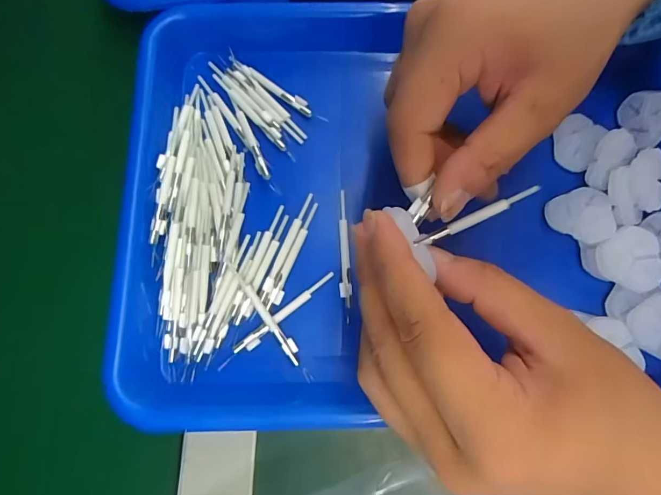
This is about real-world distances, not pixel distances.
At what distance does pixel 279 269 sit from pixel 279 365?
0.05 meters

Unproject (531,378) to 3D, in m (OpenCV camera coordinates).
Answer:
(0.070, 0.045, 0.147)

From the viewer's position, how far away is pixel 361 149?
0.890 feet

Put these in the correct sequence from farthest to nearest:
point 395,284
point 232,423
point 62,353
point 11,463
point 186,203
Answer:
point 62,353
point 11,463
point 186,203
point 232,423
point 395,284

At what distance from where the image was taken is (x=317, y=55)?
0.28 m

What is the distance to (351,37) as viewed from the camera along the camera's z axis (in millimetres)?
275

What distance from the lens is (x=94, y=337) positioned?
0.80 meters

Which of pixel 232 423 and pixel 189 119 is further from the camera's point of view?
pixel 189 119

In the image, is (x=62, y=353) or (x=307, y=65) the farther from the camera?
(x=62, y=353)

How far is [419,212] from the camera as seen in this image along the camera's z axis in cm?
18.1

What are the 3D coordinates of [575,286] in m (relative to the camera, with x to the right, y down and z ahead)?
(0.154, 0.024, 0.262)

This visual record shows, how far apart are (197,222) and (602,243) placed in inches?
9.24

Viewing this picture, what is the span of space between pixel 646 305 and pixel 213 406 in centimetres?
24.4

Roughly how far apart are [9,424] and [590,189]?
33.12 inches

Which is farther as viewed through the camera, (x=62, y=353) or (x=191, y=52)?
(x=62, y=353)

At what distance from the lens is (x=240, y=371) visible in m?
0.24

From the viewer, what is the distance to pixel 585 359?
6.06 inches

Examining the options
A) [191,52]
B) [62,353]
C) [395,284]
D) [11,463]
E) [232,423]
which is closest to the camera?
[395,284]

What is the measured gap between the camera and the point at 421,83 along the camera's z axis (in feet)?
0.54

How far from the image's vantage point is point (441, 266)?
173 millimetres

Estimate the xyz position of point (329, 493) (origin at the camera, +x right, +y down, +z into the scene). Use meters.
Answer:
(0.000, 0.113, 0.201)

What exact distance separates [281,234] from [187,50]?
0.14 meters

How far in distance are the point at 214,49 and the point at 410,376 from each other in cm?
24.3
